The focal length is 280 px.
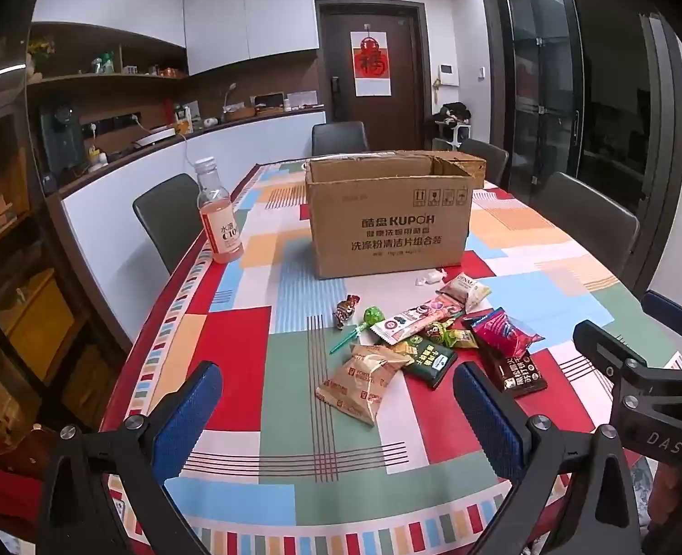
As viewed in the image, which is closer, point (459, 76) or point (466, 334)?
point (466, 334)

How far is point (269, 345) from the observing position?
1.061 ft

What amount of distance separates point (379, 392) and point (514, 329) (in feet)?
0.505

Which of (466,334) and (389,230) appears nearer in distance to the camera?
(466,334)

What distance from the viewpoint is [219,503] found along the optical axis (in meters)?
0.166

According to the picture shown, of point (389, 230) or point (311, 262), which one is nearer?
point (389, 230)

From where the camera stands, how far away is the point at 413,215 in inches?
14.48

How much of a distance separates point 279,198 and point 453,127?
1.938 m

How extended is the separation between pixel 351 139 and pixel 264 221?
4.653ft

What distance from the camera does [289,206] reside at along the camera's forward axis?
70.9cm

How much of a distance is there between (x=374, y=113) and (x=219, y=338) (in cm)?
259.3

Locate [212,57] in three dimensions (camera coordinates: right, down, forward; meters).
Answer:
(-0.947, -1.655, 1.450)

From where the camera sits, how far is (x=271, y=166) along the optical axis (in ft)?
3.985

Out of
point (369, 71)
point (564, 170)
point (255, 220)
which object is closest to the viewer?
point (255, 220)

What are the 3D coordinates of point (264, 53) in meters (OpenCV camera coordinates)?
(-0.554, -1.646, 1.507)

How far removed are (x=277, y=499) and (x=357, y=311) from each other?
9.72 inches

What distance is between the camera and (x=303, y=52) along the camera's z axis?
5.386 ft

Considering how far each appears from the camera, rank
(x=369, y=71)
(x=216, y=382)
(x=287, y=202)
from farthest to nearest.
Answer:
(x=369, y=71) > (x=287, y=202) > (x=216, y=382)

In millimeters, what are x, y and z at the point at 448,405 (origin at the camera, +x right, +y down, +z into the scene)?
(105, 124, 239)

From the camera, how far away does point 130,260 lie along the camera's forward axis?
90.9cm

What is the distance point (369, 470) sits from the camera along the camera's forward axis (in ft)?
0.640

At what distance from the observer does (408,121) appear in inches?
93.16

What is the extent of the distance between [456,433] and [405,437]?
48mm
